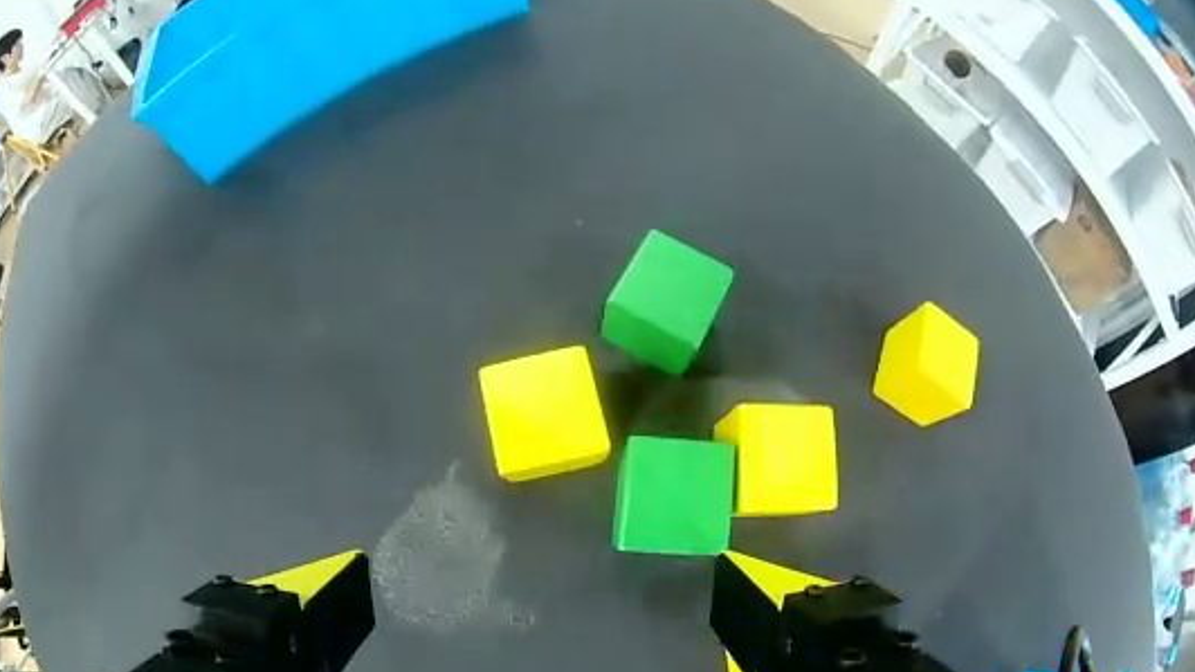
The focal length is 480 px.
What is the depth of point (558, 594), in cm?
13.6
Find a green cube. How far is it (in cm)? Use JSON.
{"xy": [677, 493], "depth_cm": 11.5}
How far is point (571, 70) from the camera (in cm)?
19.6
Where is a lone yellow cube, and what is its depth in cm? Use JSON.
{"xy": [926, 362], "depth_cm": 12.1}
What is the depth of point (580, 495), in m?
0.144
